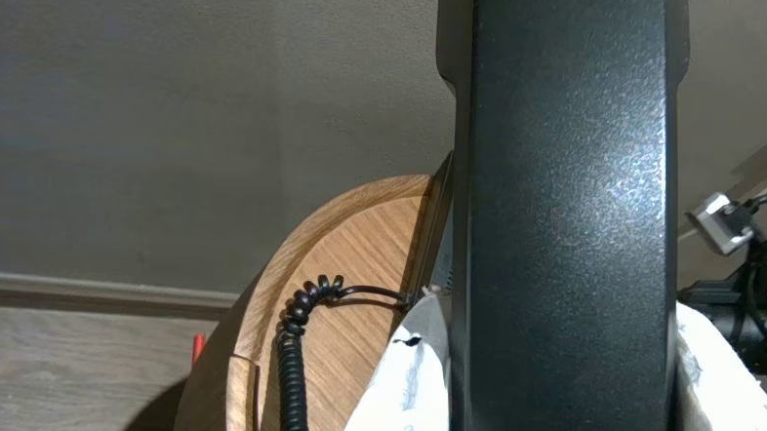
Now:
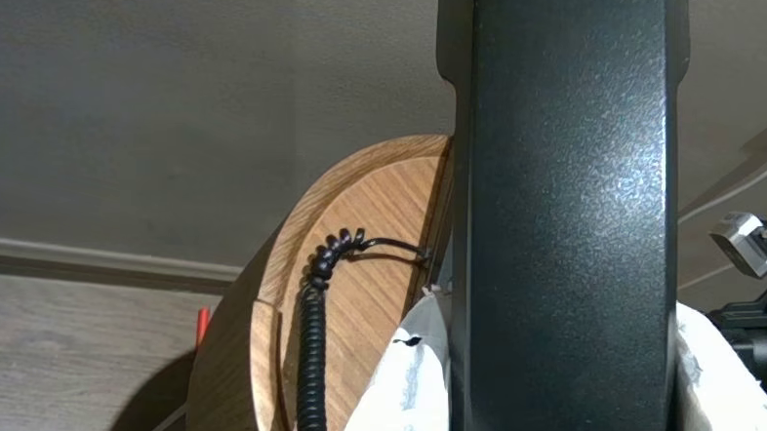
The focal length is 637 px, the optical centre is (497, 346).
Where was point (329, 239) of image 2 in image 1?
[307, 285]
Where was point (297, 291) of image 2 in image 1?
[274, 341]
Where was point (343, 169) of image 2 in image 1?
[323, 213]
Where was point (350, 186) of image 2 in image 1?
[330, 232]
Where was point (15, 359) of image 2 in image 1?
[10, 391]
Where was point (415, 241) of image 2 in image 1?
[396, 285]
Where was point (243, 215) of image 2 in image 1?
[234, 245]
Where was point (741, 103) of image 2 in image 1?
[731, 128]
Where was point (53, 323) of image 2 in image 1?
[48, 354]
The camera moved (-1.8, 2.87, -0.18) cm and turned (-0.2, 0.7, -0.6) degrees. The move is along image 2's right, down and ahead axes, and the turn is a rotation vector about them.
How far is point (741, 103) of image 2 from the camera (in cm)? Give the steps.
Same point in image 1: (731, 128)
Lens distortion: small
Corrected for the turn = (731, 128) rotated by (0.2, -0.7, 0.6) degrees = (725, 129)
Disparity in y = 129 - 103 = 26 px
Pixels from centre = 129 - 346 = -217 px
Depth = (focal length * move down - pixels from centre * move ahead) / disparity = (637 * 2.87 - (-217) * (-0.18)) / 26 = (1828.19 - 39.06) / 26 = 1789.13 / 26 = 68.8 cm
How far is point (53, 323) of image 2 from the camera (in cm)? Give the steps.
Same point in image 1: (48, 354)
Lens distortion: small
Corrected for the turn = (48, 354) rotated by (0.2, -0.7, 0.6) degrees = (36, 347)
Disparity in y = 347 - 323 = 24 px
Pixels from centre = 347 - 346 = 1 px
Depth = (focal length * move down - pixels from centre * move ahead) / disparity = (637 * 2.87 - 1 * (-0.18)) / 24 = (1828.19 - (-0.18)) / 24 = 1828.37 / 24 = 76.2 cm
